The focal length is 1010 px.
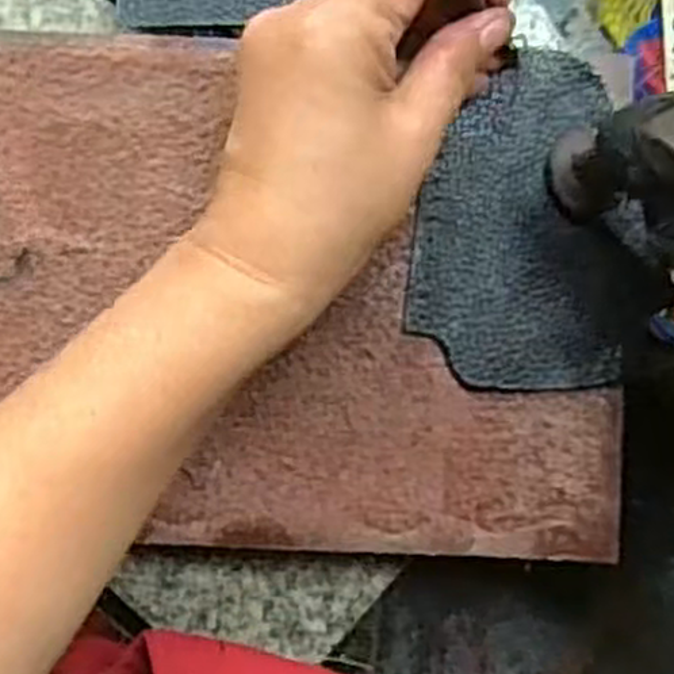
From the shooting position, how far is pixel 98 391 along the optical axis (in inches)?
11.30

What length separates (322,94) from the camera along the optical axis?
289 millimetres

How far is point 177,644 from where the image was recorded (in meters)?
0.368

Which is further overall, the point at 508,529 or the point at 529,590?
the point at 529,590

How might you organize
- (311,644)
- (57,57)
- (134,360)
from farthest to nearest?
1. (311,644)
2. (57,57)
3. (134,360)

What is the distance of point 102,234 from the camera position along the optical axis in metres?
0.353

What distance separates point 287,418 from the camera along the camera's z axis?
1.185ft

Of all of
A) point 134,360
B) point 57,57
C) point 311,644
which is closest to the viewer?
point 134,360

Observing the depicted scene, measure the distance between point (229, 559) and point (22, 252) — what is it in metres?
0.138

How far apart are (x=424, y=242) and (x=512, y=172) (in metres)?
0.040

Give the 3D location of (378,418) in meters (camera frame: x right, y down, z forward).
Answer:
(0.014, 0.029, 0.364)

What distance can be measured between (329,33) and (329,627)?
0.721 ft

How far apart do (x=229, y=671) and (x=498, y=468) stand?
0.121 m

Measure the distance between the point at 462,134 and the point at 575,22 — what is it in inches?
3.39

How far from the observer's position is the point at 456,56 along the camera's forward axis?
0.318 m

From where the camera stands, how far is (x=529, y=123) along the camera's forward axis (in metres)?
0.364

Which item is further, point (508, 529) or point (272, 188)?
point (508, 529)

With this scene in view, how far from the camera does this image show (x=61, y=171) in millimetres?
350

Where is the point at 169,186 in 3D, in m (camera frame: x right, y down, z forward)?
(-0.059, -0.053, 0.354)

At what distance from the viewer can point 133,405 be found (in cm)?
28.6

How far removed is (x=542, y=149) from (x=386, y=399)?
0.104 m

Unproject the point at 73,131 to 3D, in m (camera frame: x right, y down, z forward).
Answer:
(-0.093, -0.073, 0.349)
